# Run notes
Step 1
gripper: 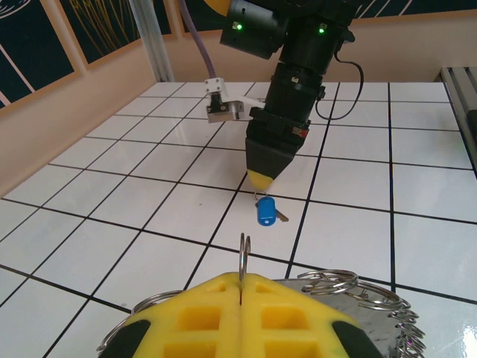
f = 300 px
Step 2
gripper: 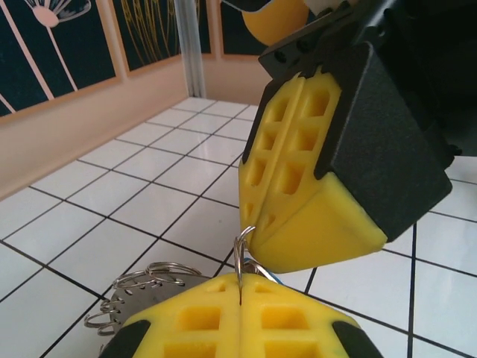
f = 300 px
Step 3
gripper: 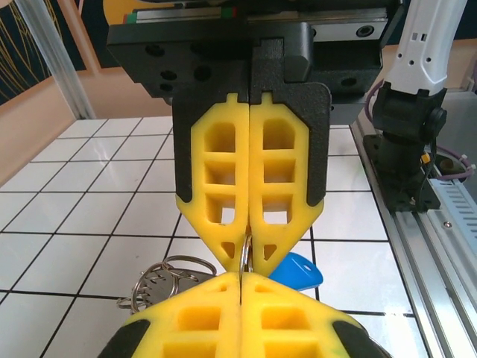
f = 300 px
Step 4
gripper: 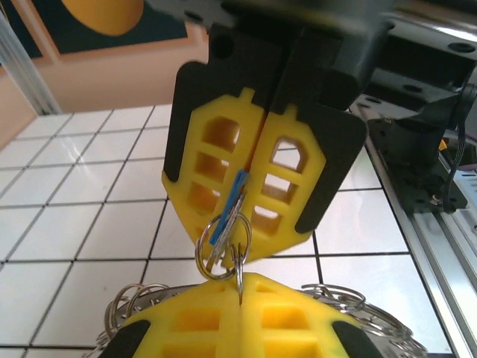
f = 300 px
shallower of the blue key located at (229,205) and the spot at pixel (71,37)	the blue key located at (229,205)
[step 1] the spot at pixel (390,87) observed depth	60 cm
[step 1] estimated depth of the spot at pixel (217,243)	36 cm
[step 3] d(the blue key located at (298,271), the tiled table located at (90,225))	43 cm
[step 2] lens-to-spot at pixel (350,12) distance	10 cm
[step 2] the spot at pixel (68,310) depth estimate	31 cm
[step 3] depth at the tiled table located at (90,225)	47 cm
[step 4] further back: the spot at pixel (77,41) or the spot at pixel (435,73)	the spot at pixel (77,41)
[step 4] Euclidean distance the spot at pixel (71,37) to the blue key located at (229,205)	75 cm
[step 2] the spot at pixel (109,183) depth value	51 cm
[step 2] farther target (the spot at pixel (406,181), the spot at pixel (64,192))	the spot at pixel (64,192)
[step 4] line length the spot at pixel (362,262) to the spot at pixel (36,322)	36 cm
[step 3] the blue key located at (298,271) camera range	13 cm
